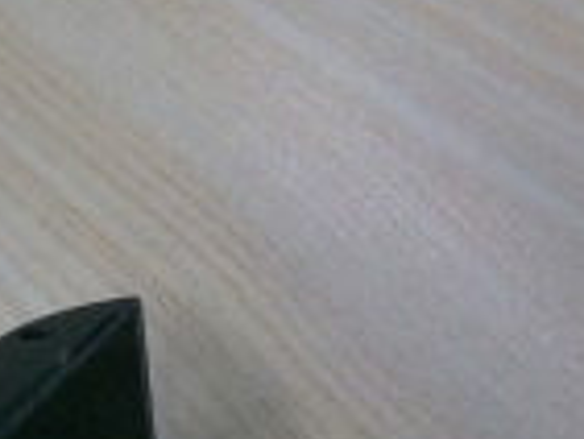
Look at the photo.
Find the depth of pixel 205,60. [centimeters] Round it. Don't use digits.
thirteen centimetres
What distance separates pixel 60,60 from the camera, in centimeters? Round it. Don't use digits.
fourteen centimetres
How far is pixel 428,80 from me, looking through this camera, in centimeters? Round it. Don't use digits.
twelve centimetres
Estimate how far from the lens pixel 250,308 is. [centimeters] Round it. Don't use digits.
eleven centimetres
